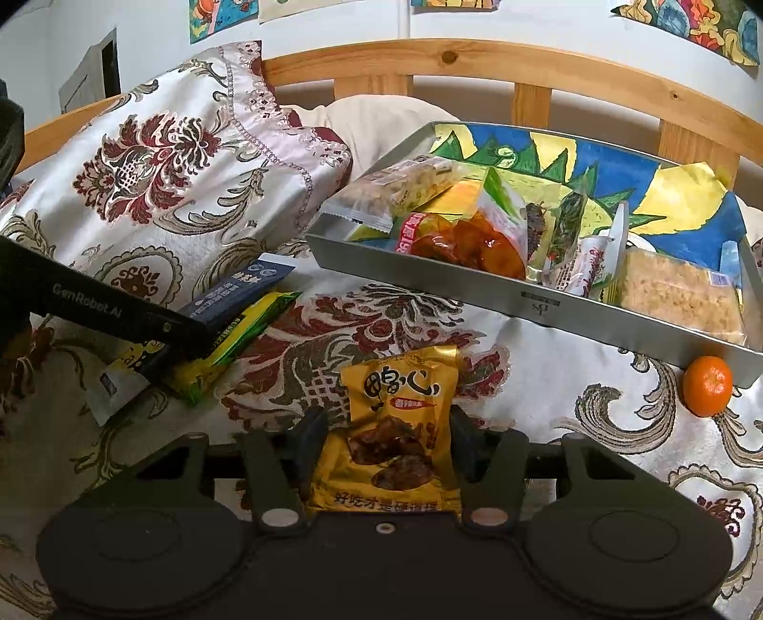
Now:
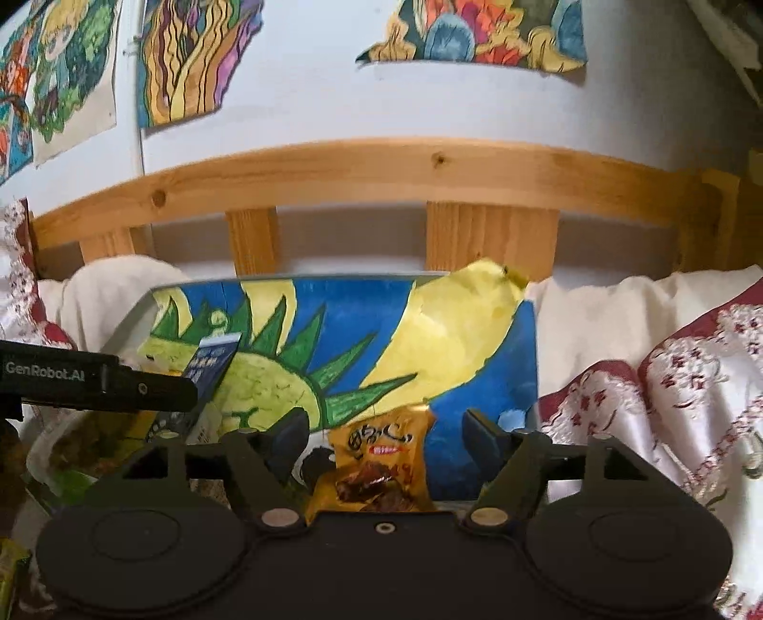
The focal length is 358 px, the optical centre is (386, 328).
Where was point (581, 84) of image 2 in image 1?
[754, 78]
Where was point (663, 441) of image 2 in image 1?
out of view
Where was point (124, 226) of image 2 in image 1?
[399, 72]
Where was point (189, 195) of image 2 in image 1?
[481, 61]
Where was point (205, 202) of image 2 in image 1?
[497, 70]
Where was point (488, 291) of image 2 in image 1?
[704, 182]
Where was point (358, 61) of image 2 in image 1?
[612, 12]
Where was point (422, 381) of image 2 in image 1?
[671, 220]
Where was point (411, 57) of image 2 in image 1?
[648, 22]
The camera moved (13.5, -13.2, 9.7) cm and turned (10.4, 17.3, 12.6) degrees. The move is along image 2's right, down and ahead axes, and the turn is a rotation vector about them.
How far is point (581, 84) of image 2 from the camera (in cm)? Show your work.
Same point in image 1: (754, 78)
Lens distortion: too large to triangulate
Estimated depth ≈ 26.4 cm
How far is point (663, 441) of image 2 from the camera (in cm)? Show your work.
Same point in image 1: out of view, so can't triangulate
Estimated depth ≈ 13.9 cm
